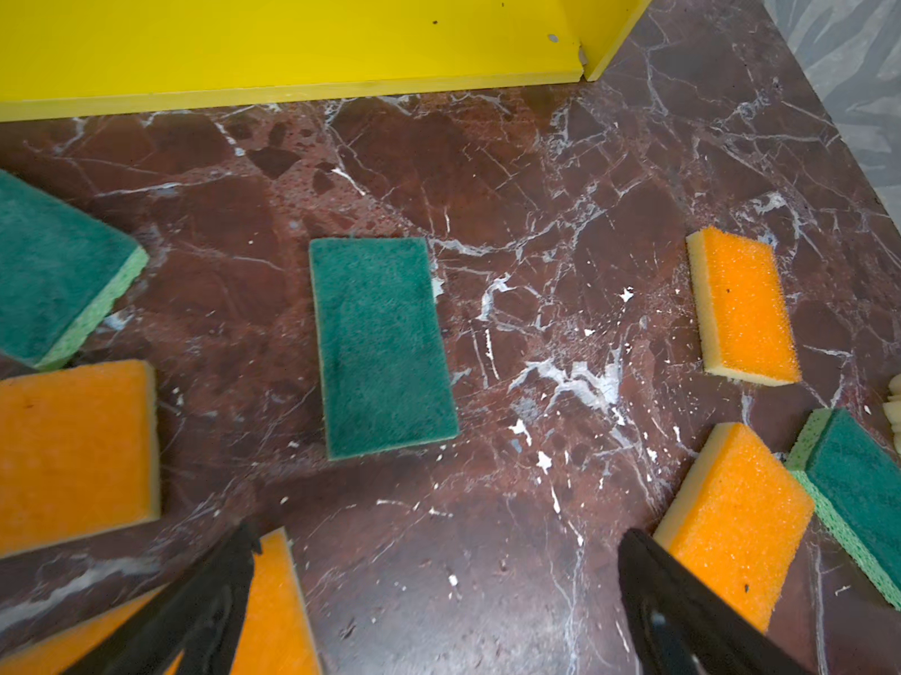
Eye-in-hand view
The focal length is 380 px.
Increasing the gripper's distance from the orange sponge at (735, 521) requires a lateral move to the left.
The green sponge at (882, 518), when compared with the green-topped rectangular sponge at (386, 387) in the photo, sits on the right.
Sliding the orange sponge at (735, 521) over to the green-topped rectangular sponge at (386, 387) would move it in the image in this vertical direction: up.
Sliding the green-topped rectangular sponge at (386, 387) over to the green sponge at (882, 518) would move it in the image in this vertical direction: down.
